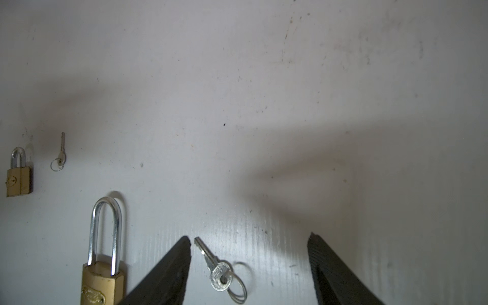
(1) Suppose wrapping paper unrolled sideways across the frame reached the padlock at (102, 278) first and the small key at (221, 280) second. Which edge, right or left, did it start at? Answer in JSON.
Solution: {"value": "left"}
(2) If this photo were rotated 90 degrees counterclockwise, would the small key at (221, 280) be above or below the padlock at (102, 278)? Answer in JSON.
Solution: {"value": "above"}
